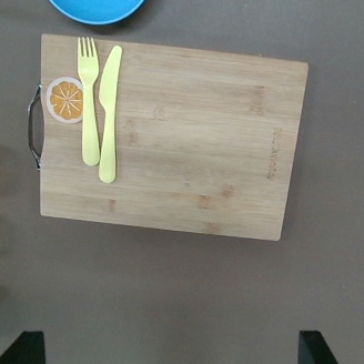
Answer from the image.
The gripper-frame vertical offset from the gripper line to the wooden cutting board @ (174, 140) comes out to 76 millimetres up.
Along where the gripper points, the separation between its tips and the wooden cutting board @ (174, 140) is 398 millimetres.
